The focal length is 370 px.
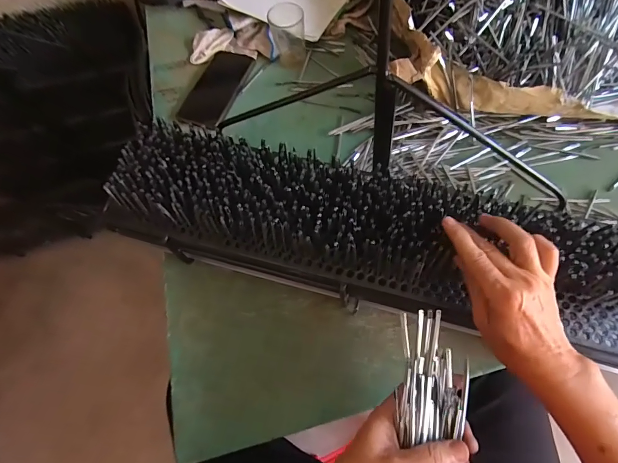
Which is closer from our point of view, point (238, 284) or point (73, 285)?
point (238, 284)

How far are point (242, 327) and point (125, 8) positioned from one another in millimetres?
898

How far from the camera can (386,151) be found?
38.4cm

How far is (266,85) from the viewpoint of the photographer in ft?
2.073

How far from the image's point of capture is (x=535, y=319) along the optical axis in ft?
0.883

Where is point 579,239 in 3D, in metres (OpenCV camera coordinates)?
(0.262, 0.008, 0.328)

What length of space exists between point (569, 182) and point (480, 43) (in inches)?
9.17

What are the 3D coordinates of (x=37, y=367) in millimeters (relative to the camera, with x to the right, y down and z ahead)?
(-758, 384, 1119)

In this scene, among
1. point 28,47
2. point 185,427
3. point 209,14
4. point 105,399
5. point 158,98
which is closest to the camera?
point 185,427

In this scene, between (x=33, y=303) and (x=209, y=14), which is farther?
(x=33, y=303)

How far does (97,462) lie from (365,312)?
0.947 m

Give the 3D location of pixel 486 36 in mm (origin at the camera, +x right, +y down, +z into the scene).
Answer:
(250, -275, 489)

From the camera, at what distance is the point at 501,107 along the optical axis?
0.520 m

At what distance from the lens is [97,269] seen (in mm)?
1240

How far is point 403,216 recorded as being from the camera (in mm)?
361

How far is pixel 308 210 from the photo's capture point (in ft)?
1.236

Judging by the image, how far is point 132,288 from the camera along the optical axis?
1.196 meters

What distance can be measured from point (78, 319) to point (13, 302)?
19.0 cm

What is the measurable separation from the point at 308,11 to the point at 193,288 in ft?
1.734

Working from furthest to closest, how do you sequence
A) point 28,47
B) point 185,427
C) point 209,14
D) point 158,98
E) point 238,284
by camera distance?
point 28,47 → point 209,14 → point 158,98 → point 238,284 → point 185,427

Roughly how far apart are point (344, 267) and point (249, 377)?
0.615ft

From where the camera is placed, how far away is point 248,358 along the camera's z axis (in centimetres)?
45.3
